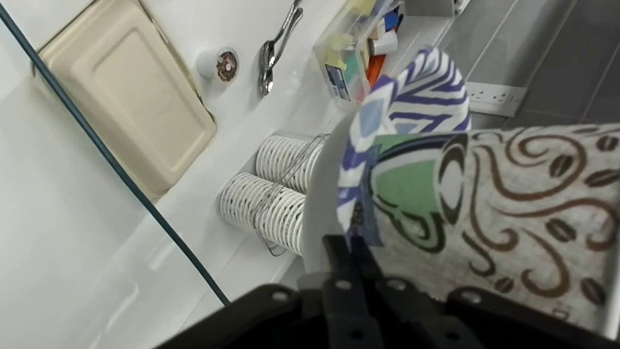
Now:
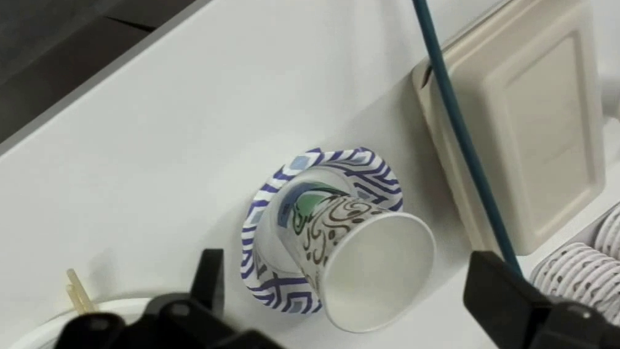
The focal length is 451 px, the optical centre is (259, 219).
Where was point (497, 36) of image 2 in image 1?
[80, 35]
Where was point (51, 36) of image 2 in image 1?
out of view
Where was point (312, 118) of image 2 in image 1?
out of view
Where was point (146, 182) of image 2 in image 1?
out of view
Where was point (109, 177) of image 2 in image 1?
out of view
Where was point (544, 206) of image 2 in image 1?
[168, 149]
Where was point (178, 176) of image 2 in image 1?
out of view
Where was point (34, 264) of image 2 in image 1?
out of view
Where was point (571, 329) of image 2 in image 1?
on the gripper
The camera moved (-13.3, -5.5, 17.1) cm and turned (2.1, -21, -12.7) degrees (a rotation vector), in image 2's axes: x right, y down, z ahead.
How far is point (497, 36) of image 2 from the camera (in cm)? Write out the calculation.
In image 1: (80, 35)
Lens distortion: small
Corrected for the turn = (80, 35) rotated by (-2.1, 21, 12.7) degrees = (293, 49)
Disparity in x = 293 - 497 = -204 px
Pixels from centre = 293 - 259 = 34 px
Depth = (focal length · move right - pixels from centre · move ahead) / disparity = (451 · (-13.3) - 34 · 17.1) / (-204) = (-5998.3 - 581.4) / (-204) = -6579.7 / (-204) = 32.3 cm
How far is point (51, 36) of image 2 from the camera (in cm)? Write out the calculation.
In image 1: out of view, so can't triangulate
Depth by eye ≈ 96.1 cm
